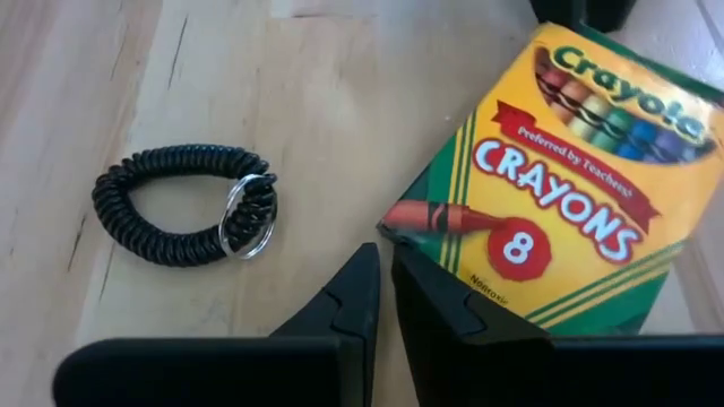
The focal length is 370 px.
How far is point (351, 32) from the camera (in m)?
0.142
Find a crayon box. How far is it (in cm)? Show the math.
Location: (551, 207)
Opposite edges: (466, 119), (684, 239)
Apparent span = √((684 - 466)² + (239 - 119)²) = 249 px
Real span ≈ 6.6 cm
Depth = focal length · real span / apparent span = 370 · 6.6 / 249 = 9.8 cm
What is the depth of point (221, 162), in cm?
11.1
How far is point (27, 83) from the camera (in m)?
0.134
